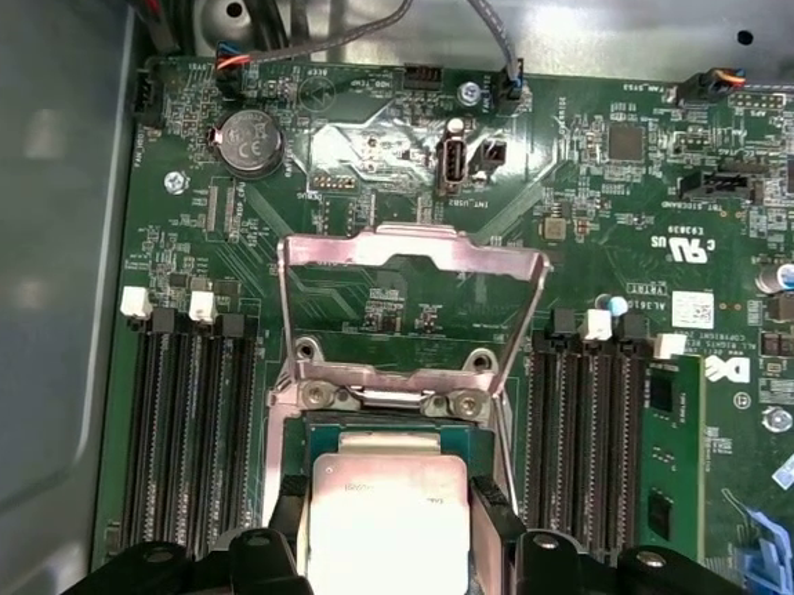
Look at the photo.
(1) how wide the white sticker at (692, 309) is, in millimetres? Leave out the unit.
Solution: 13
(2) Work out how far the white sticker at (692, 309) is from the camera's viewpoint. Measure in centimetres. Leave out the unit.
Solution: 17.2
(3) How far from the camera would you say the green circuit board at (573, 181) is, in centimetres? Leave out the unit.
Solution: 17.7
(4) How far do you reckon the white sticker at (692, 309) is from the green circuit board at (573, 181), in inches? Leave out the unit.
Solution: 2.2
